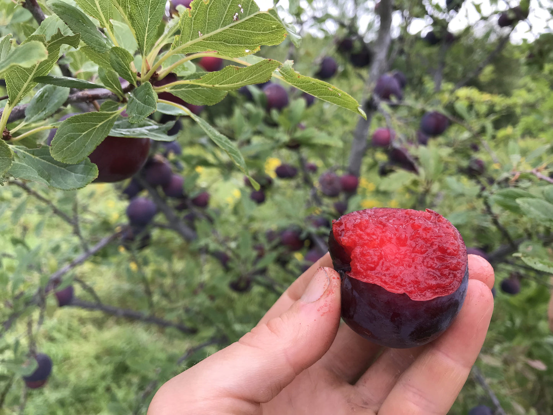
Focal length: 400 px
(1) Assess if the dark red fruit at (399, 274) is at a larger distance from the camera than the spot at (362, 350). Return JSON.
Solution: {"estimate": false}
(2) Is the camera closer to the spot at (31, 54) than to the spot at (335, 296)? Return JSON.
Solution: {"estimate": true}
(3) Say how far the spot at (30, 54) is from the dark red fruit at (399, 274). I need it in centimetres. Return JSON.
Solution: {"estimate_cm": 11.2}
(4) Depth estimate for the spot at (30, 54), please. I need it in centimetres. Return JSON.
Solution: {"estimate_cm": 7.6}
